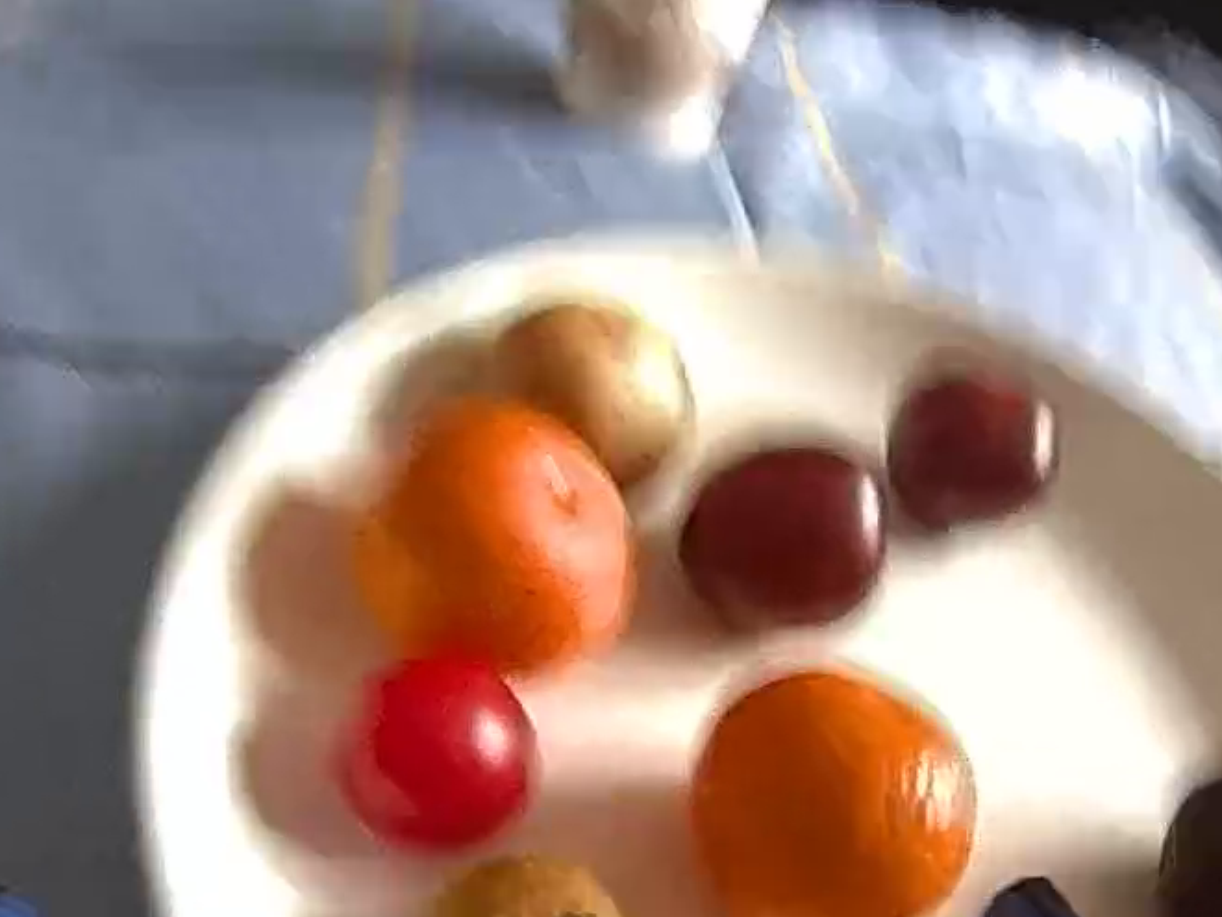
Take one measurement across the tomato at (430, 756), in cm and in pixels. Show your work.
Actual size ≈ 2.9 cm
Endpoints: (347, 798), (523, 710)
Size in pixels = √((523 − 347)² + (798 − 710)²) = 197 px
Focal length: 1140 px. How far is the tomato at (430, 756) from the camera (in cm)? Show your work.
Depth = focal length × actual size ÷ size in pixels = 1140 × 2.9 ÷ 197 = 16.8 cm
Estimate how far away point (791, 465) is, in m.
0.20
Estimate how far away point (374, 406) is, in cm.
21.3
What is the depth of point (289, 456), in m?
0.20
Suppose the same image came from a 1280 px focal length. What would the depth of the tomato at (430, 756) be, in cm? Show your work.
Depth = focal length × actual size ÷ size in pixels = 1280 × 2.9 ÷ 197 = 18.8 cm
